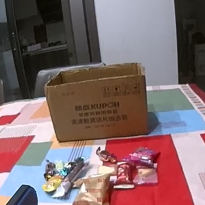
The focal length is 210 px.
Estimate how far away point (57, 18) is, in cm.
349.0
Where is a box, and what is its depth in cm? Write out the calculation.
Location: (98, 103)
Opposite edges: (48, 107), (146, 98)
Apparent size = √((146 - 48)² + (107 - 98)²) = 98 px
True size ≈ 23.2 cm
Distance = focal length × true size / apparent size = 210 × 23.2 / 98 = 49.7 cm
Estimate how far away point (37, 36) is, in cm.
366.8
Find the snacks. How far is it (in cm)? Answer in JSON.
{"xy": [101, 176], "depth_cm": 34.0}
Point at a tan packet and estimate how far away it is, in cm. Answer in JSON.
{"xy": [92, 195], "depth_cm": 30.8}
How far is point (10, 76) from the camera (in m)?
1.737
